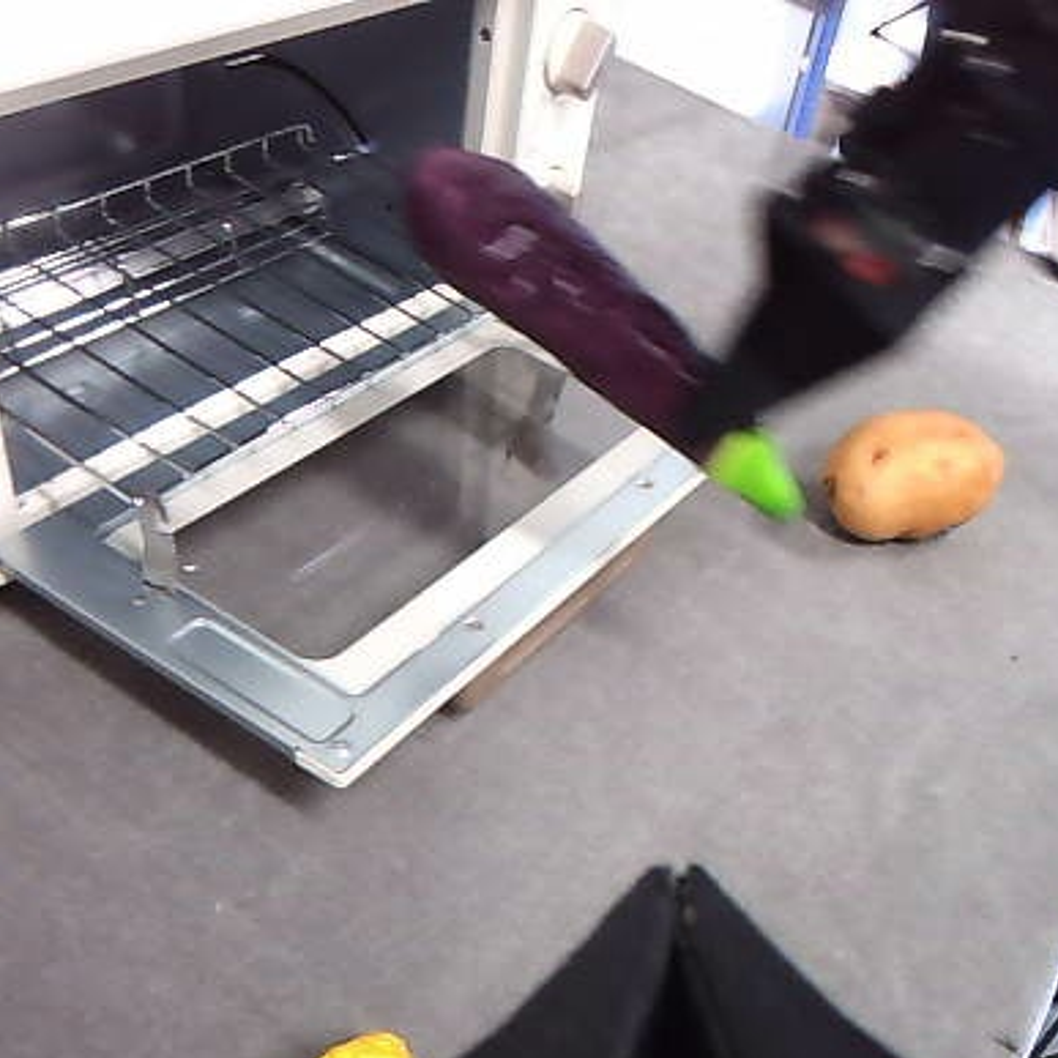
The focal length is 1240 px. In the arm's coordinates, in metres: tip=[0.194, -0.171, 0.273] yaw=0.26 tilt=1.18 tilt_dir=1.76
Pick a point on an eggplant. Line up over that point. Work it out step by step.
Eggplant: pixel (559, 291)
Spot straight below the gripper: below the picture
Error right in the picture ~ -0.024 m
Error up in the picture ~ 0.304 m
Picture right, in the arm's axes = (cos(yaw), sin(yaw)) = (cos(0.26), sin(0.26)) = (0.966, 0.257)
Picture up, in the arm's axes = (-sin(yaw), cos(yaw)) = (-0.257, 0.966)
Move = error right * picture right + error up * picture up = -0.024 * (0.966, 0.257) + 0.304 * (-0.257, 0.966) = (-0.101, 0.287) m
Goal = tip + move = (0.194, -0.171) + (-0.101, 0.287) = (0.093, 0.116) m
Distance to move = sqrt((-0.101)**2 + 0.287**2) = 0.304 m
Lined up already (within 0.02 m)? 0.304 >= 0.02, so no
